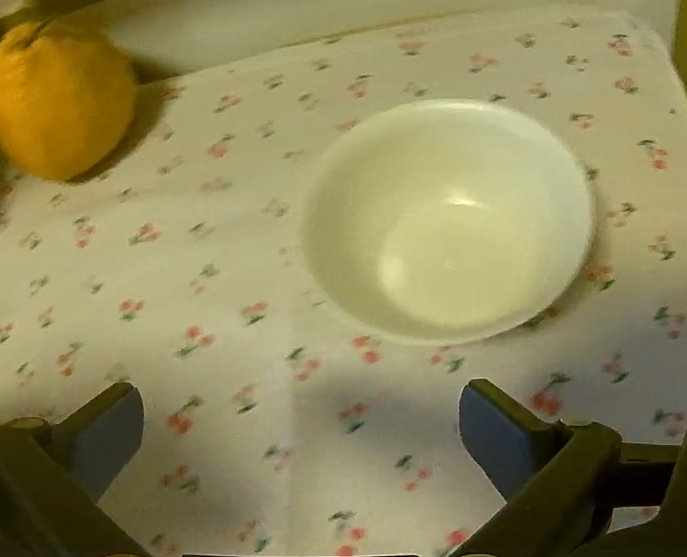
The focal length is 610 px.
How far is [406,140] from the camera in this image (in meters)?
0.258

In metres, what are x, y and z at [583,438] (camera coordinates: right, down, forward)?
(0.039, 0.026, 0.092)

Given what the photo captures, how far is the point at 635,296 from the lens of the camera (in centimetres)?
22.9

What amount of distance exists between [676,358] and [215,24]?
0.328m

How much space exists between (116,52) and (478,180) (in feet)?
0.744

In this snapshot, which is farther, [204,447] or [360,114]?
[360,114]

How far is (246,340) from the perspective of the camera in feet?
0.868

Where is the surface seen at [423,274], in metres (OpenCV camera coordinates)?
(0.034, -0.002, 0.262)

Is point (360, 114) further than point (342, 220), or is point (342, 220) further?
point (360, 114)

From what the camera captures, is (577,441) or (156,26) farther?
(156,26)

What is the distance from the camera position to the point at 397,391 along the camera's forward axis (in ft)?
0.778

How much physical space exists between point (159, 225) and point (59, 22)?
0.135 meters

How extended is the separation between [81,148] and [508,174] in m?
0.233

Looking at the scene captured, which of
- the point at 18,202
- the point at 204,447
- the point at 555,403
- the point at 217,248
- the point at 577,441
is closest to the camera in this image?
the point at 577,441

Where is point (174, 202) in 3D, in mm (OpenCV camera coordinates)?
(-91, -41, 319)

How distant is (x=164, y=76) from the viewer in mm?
395

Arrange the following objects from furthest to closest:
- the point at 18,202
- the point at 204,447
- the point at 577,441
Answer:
the point at 18,202, the point at 204,447, the point at 577,441

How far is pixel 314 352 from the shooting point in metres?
0.254

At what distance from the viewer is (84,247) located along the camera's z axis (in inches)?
12.51

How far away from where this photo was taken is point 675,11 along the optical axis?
1.146 feet

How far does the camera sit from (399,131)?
257 mm

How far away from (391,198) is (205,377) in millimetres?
114

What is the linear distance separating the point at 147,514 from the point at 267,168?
18.3cm
